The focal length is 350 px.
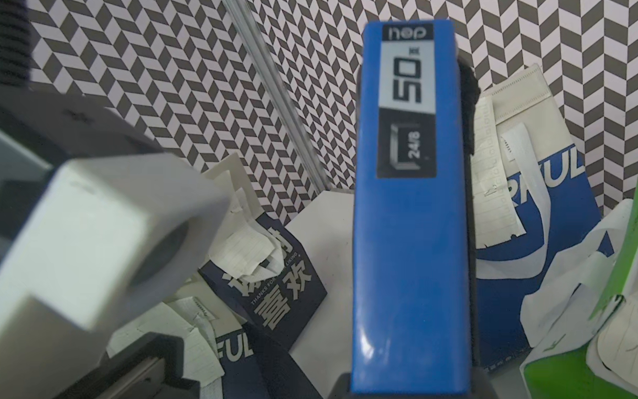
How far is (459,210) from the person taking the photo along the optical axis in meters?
0.071

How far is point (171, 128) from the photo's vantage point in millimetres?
703

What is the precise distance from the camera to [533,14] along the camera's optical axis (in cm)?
38.6

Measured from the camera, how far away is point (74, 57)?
1.978 feet

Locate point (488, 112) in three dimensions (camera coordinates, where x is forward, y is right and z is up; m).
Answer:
(0.307, 0.162, 0.077)

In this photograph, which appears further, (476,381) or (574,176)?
(574,176)

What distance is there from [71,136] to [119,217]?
2.2cm

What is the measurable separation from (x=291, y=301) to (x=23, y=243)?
1.535 feet

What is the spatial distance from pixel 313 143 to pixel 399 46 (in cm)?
77.3

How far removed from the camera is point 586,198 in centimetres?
31.9

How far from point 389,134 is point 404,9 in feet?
1.654

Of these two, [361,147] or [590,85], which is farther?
[590,85]

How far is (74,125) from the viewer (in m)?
0.086

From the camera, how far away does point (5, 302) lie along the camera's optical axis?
3.13 inches

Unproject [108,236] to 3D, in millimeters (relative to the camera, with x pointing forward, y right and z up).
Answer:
(73, -37, -6)

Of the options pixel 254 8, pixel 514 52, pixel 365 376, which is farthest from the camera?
pixel 254 8

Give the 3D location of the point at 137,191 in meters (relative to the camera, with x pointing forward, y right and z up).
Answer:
(0.077, -0.034, 0.002)

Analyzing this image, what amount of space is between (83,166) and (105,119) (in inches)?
1.09

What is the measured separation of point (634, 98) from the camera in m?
0.358

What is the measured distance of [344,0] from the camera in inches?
22.35

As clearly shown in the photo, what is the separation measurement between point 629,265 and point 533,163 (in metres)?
0.172

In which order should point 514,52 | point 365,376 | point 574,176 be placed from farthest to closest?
point 514,52
point 574,176
point 365,376

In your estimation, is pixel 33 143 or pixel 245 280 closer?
pixel 33 143
